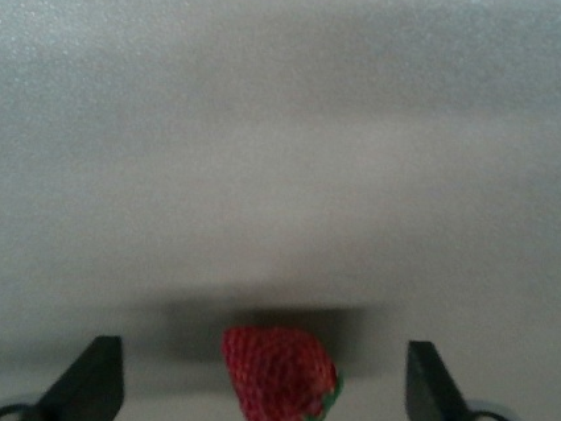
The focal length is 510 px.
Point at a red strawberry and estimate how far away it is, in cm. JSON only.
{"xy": [285, 380], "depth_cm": 15.2}
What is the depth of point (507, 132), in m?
0.153
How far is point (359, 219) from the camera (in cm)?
15.9
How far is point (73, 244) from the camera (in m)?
0.158
